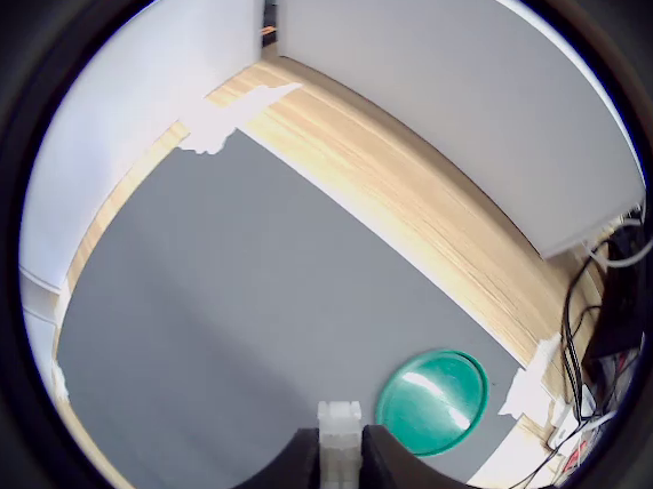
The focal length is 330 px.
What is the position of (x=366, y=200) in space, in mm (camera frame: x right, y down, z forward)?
(29, -32, 235)

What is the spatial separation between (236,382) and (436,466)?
0.166m

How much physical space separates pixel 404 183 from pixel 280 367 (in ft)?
0.531

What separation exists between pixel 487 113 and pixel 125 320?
0.310 m

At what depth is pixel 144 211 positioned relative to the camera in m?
0.223

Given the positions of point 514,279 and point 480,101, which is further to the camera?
point 514,279

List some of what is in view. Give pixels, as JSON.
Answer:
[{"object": "terminal", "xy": [339, 446]}]

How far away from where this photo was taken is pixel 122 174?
0.755ft

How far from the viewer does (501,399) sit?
19.1cm

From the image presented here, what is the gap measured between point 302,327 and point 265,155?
0.436 feet

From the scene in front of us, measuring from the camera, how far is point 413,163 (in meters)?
0.249

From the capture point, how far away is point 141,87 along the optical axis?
170 mm

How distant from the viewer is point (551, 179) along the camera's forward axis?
0.164 meters

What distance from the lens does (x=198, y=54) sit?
20.0 cm

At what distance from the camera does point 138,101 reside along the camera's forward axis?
18.2 cm

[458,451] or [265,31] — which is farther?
[265,31]

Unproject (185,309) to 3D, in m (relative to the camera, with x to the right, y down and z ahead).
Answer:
(-0.099, 0.044, 0.202)

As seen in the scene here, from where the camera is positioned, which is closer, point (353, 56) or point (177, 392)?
point (177, 392)
